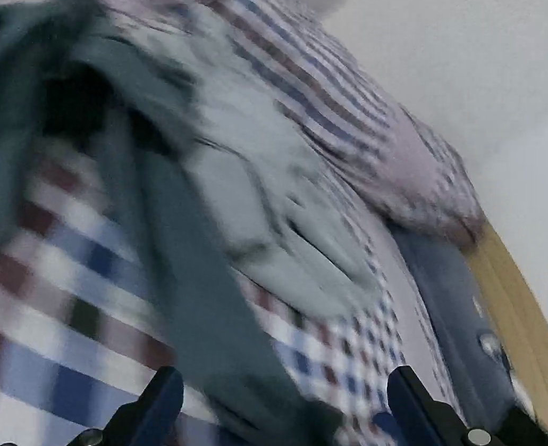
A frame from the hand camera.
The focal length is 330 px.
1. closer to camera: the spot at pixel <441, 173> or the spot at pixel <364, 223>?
the spot at pixel <364, 223>
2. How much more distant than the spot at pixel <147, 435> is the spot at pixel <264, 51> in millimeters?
567 millimeters
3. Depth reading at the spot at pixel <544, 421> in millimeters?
654 millimeters
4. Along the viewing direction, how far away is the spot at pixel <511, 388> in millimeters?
626 millimeters
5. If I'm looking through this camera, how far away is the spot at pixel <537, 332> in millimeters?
853 millimeters
